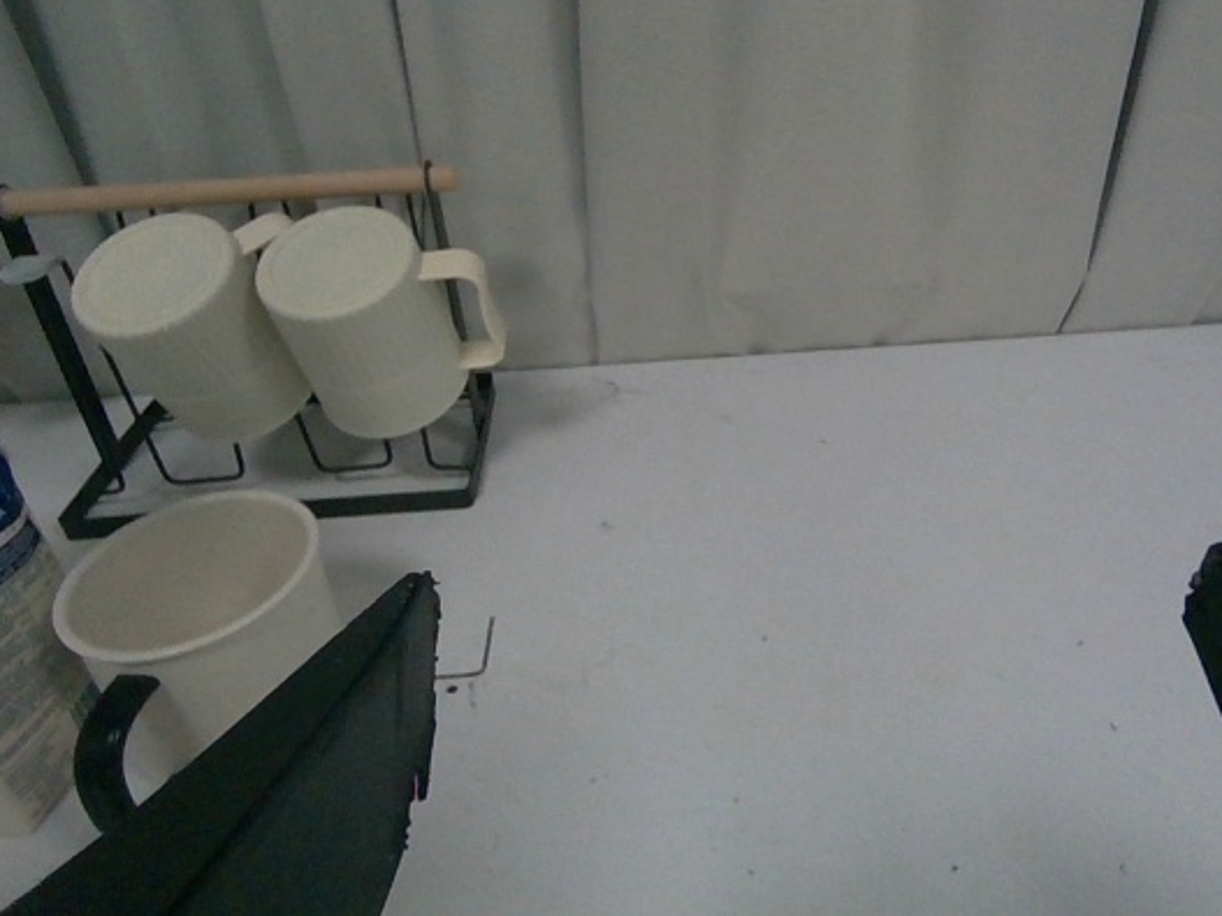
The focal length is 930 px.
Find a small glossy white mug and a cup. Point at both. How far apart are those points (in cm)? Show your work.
Small glossy white mug: pixel (207, 601), depth: about 40.6 cm
Cup: pixel (353, 295), depth: about 41.9 cm
Difference across the image: about 14.9 cm
Depth difference = 41.9 - 40.6 = 1.3 cm
Straight-line distance = sqrt(difference across the image^2 + depth difference^2) = sqrt(14.9^2 + 1.3^2) = 15.0 cm
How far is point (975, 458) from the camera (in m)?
0.55
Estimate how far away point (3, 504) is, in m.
0.32
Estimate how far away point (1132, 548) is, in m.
0.48
